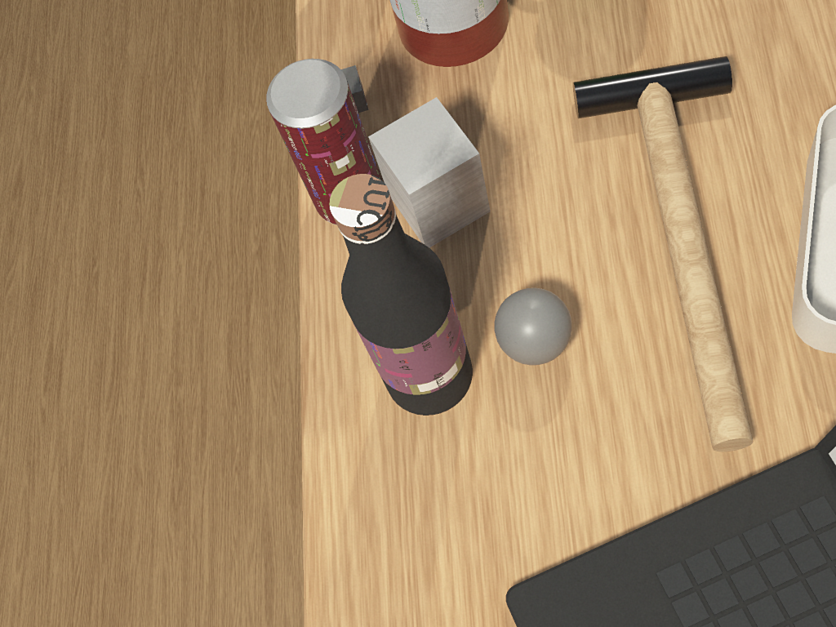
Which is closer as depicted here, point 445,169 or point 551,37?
point 445,169

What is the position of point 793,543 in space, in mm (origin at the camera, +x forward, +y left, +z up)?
(643, -222, -136)

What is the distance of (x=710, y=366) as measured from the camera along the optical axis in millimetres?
683

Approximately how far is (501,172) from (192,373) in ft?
3.198

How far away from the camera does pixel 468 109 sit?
2.698ft

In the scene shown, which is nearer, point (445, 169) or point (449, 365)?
point (449, 365)

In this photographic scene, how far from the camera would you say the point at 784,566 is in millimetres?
637

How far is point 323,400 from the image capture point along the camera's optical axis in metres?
0.741

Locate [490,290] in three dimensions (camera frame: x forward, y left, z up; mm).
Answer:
(756, -50, 16)

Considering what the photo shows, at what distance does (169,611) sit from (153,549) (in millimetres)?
95

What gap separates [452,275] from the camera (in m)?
0.766

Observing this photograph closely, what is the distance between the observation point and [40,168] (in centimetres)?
187.0

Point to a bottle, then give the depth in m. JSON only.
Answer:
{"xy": [399, 301], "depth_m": 0.585}

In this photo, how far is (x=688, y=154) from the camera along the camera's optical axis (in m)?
0.777

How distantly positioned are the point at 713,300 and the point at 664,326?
3.9 cm

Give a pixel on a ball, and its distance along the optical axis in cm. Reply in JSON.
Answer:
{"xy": [533, 326], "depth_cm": 68.7}

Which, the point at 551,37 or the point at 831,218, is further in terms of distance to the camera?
the point at 551,37

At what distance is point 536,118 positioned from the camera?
0.809 m
